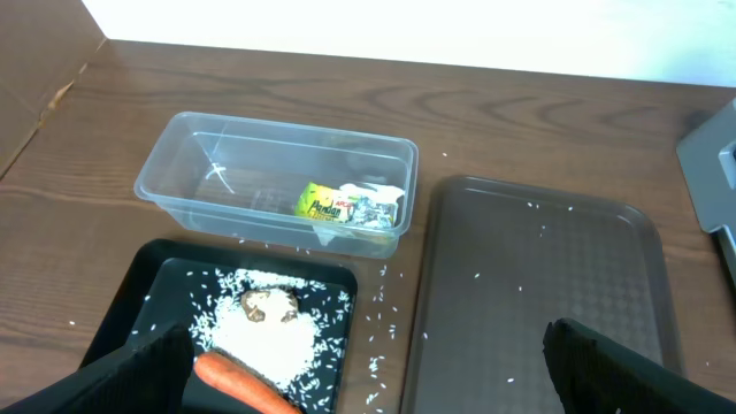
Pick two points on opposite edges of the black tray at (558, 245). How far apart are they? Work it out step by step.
True size ≈ 31.1 cm
Edges: (419, 295), (668, 295)
Apparent size = 668 - 419 = 249 px
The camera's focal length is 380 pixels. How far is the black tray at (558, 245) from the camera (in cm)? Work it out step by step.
Distance = focal length · true size / apparent size = 380 · 31.1 / 249 = 47.5 cm
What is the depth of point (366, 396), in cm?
40.6
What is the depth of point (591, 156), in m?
0.57
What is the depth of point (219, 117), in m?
0.48
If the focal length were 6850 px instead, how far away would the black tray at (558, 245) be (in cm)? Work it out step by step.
Distance = focal length · true size / apparent size = 6850 · 31.1 / 249 = 855.6 cm
